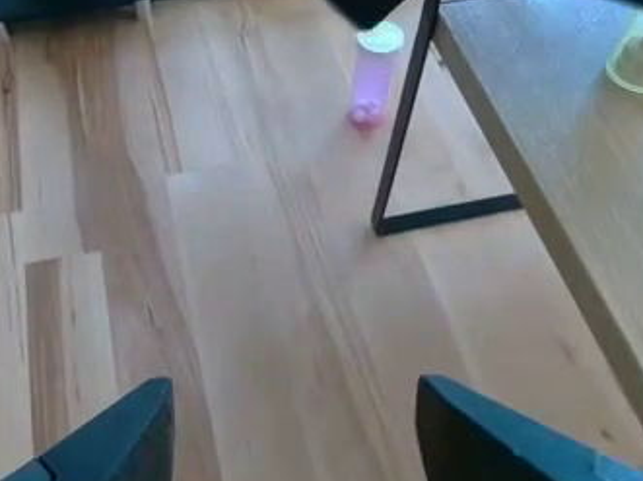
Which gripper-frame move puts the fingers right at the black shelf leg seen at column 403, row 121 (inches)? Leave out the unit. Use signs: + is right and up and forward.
2.4, 1.1, 8.1
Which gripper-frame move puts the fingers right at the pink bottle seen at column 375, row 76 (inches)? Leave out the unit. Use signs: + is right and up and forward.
2.6, 1.8, 11.9
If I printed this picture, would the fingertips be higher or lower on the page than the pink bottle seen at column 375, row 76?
lower
